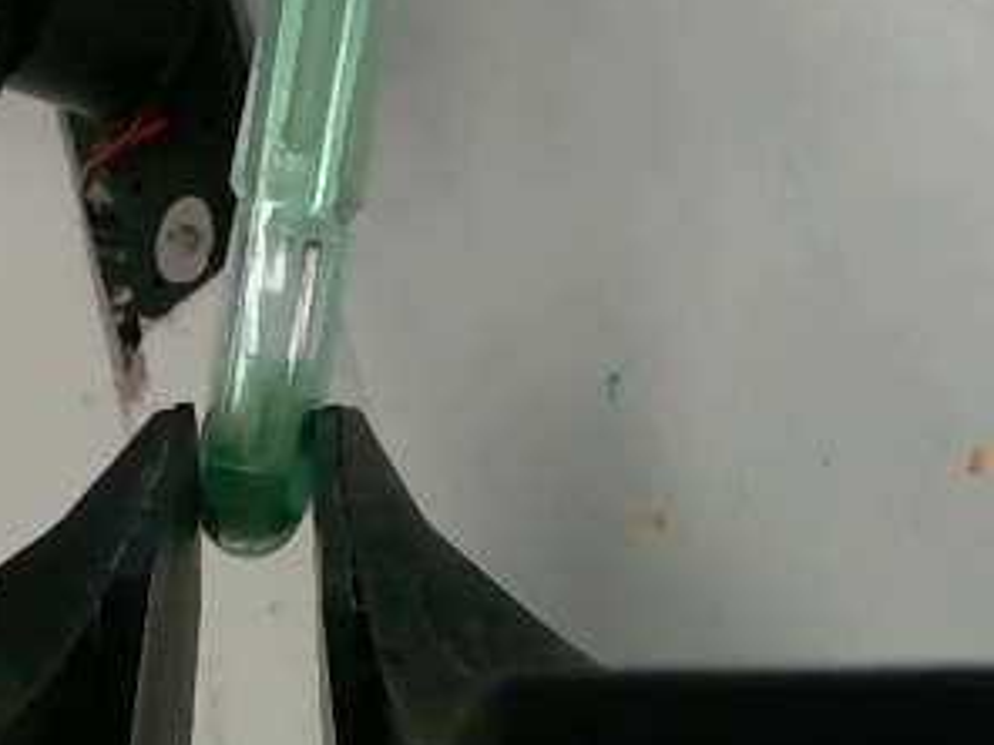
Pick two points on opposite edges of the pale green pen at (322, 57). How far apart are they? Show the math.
True size ≈ 1.2 cm
Opposite edges: (261, 47), (370, 66)
Size in the image = √((370 - 261)² + (66 - 47)²) = 111 px
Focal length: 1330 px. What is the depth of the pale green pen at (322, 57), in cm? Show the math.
Depth = focal length × true size / size in the image = 1330 × 1.2 / 111 = 14.4 cm
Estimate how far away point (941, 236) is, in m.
0.26
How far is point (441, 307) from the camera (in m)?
0.36
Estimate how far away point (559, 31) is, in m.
0.35
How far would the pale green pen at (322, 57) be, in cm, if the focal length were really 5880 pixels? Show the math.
Depth = focal length × true size / size in the image = 5880 × 1.2 / 111 = 63.6 cm
